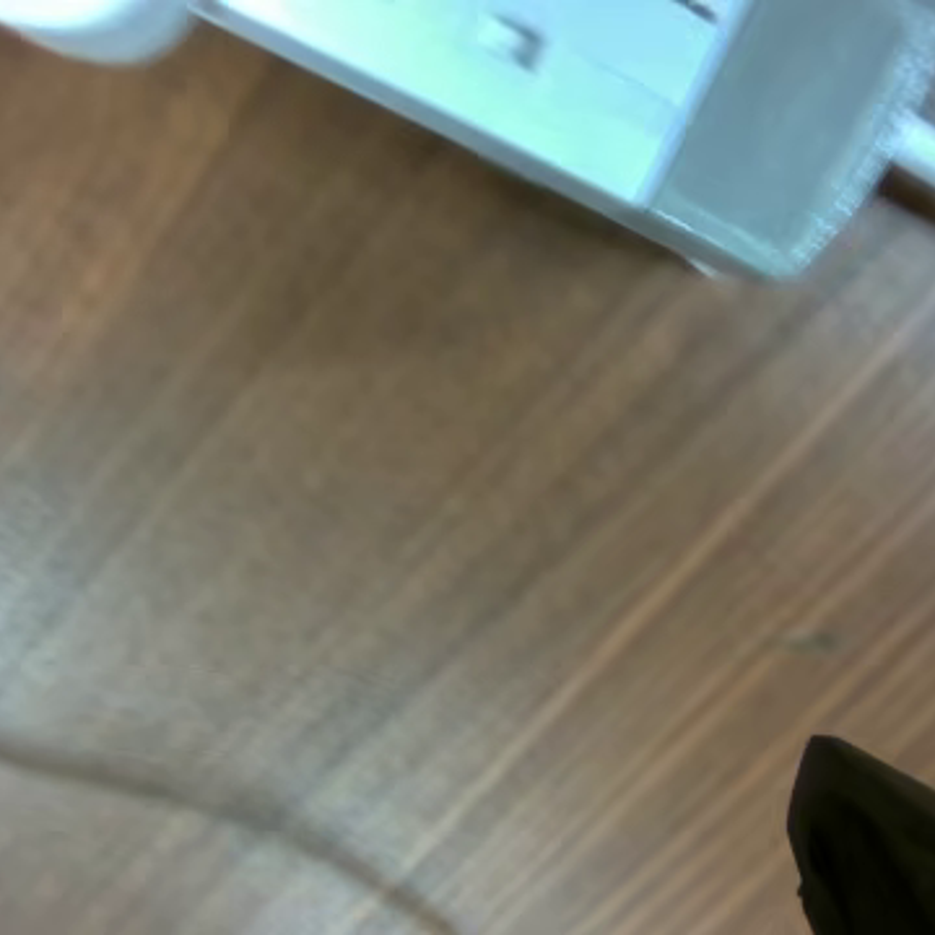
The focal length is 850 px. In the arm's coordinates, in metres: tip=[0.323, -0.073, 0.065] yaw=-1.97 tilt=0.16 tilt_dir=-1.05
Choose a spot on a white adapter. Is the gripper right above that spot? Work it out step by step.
White adapter: at (710, 115)
Where the gripper would land: (351, 523)
Offset right in the image: about 0.051 m
Offset up in the image: about 0.074 m
Image right, in the arm's axes = (cos(yaw), sin(yaw)) = (cos(-1.97), sin(-1.97)) = (-0.389, -0.921)
Image up, in the arm's axes = (-sin(yaw), cos(yaw)) = (0.921, -0.389)
Move = offset right * image right + offset up * image up = 0.051 * (-0.389, -0.921) + 0.074 * (0.921, -0.389) = (0.048, -0.076) m
New position = tip + move = (0.323, -0.073) + (0.048, -0.076) = (0.371, -0.149) m
Length of the move = sqrt(0.048^2 + (-0.076)^2) = 0.090 m
Lined up (within 0.02 m)? 0.090 >= 0.02, so no
